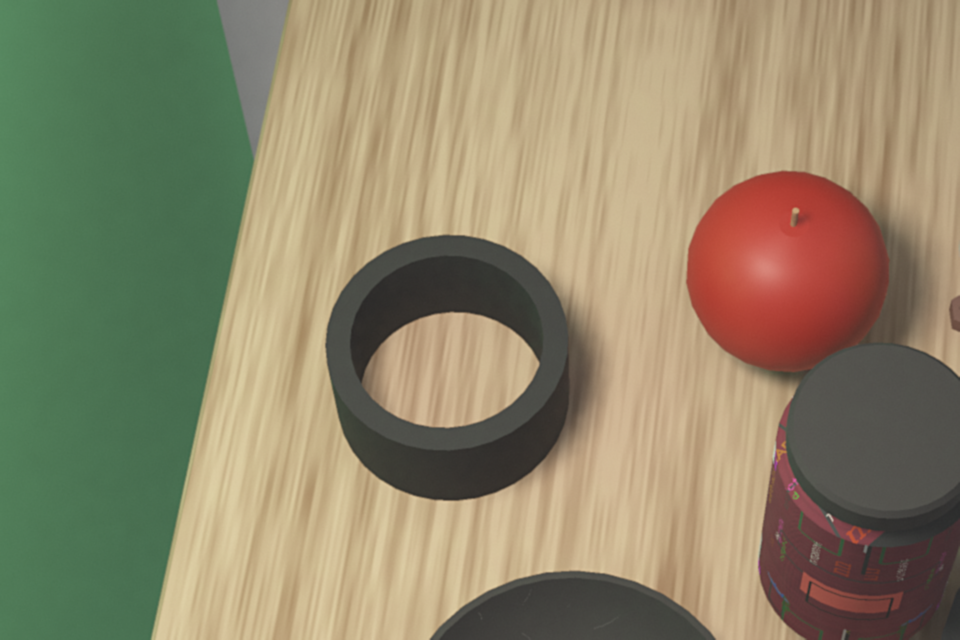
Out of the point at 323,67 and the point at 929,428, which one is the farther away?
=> point at 323,67
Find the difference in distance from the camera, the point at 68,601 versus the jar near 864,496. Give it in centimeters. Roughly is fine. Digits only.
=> 58
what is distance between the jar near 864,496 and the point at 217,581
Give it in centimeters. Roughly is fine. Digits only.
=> 27
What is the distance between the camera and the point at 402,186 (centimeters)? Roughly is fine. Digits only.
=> 104
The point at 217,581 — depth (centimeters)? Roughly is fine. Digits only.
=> 96
